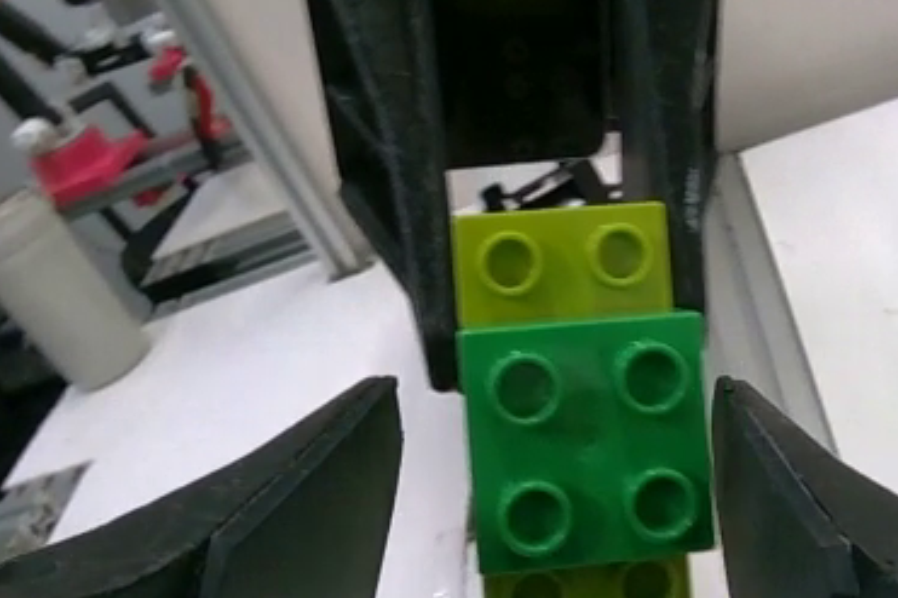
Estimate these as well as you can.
Sliding the camera sideways to centre the green brick at x=586, y=429, which way should it move, left or right?

right

To tow the green brick at x=586, y=429 closer to the centre of the photo, which side of it should the rope be tied to, right or left?

left

